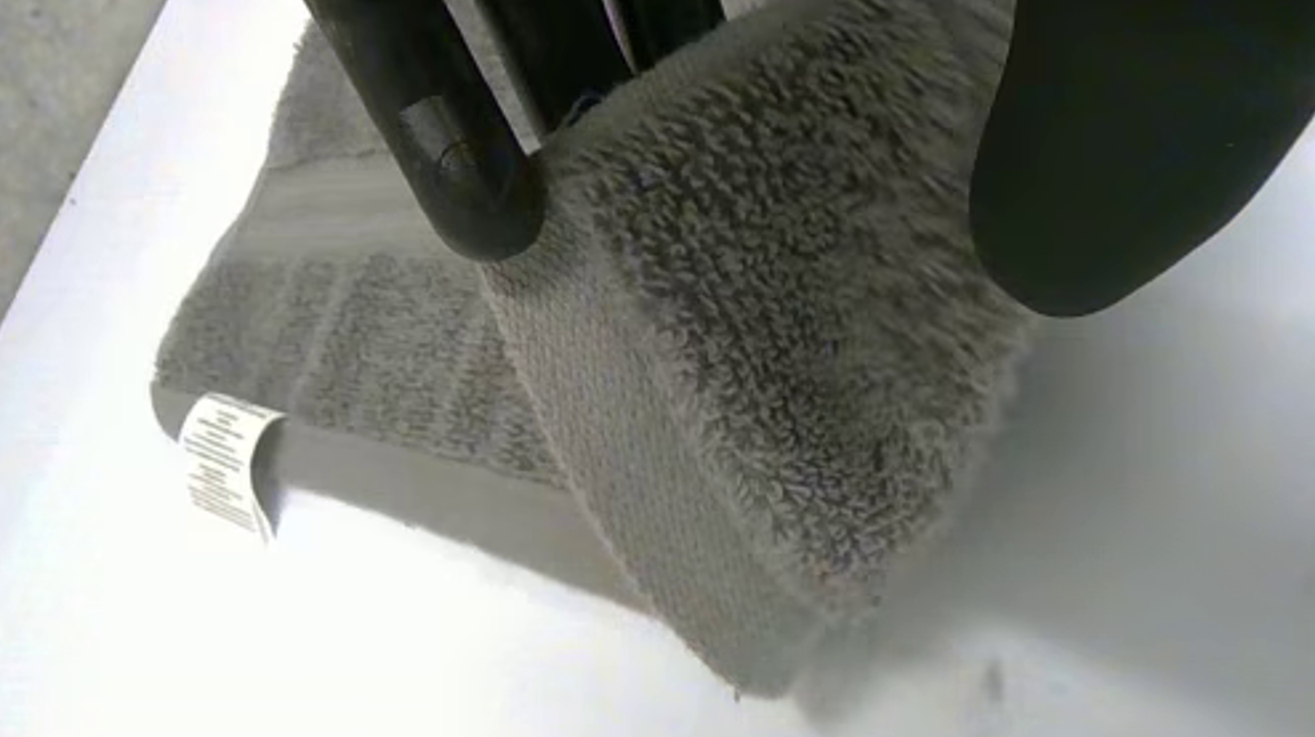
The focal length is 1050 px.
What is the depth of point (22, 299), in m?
0.549
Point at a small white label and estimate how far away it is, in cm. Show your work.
Location: (224, 429)
Edge pixels: (222, 519), (232, 400)
Size in pixels = √((232 − 222)² + (519 − 400)²) = 119 px
Actual size ≈ 3.7 cm
Depth = focal length × actual size / size in pixels = 1050 × 3.7 / 119 = 32.6 cm
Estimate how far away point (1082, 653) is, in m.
0.160
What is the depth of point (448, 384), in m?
0.267
